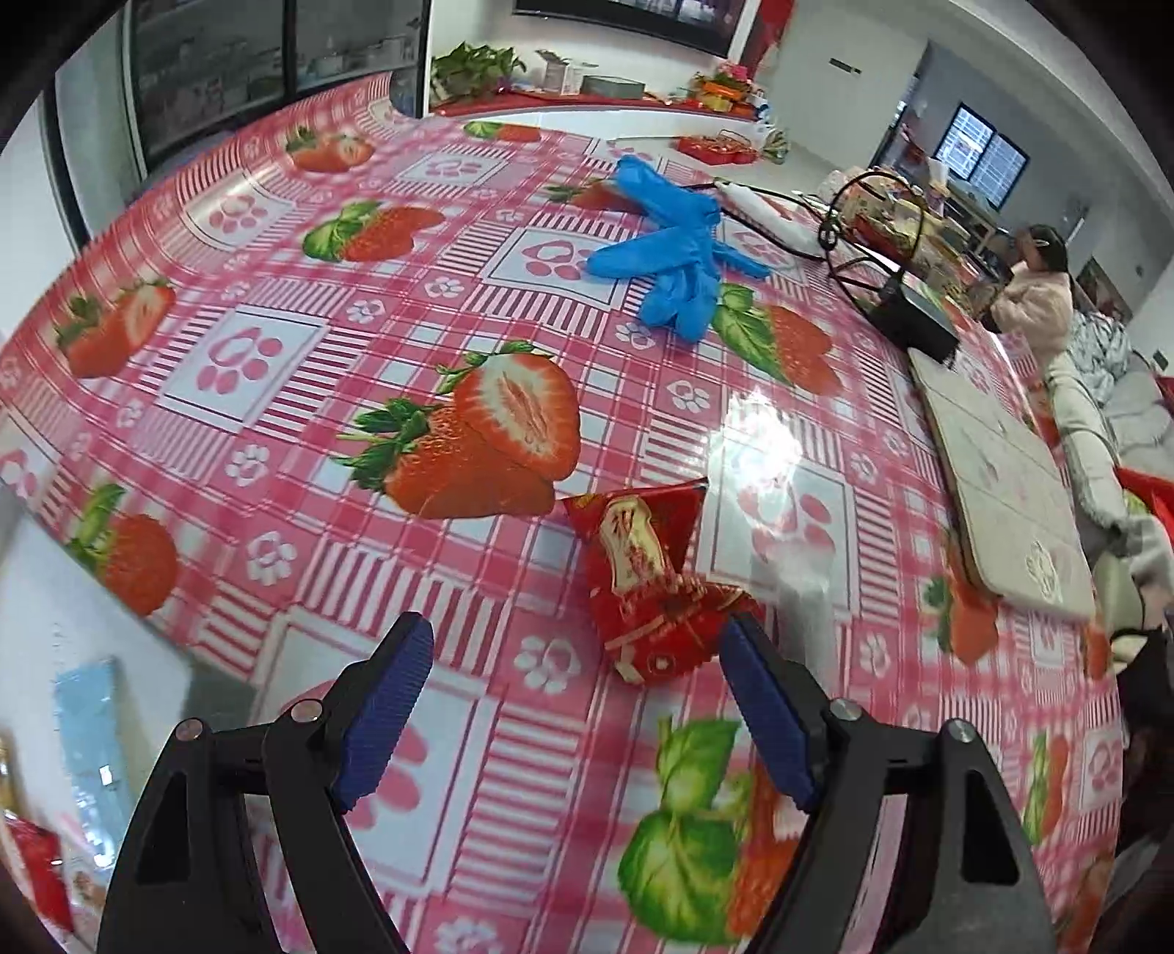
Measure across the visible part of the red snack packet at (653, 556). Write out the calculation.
Real size ≈ 5.3 cm
Opposite edges: (628, 489), (695, 666)
Apparent size = √((695 - 628)² + (666 - 489)²) = 189 px
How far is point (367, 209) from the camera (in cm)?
22.6
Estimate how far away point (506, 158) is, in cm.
29.0
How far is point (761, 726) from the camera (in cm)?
8.1
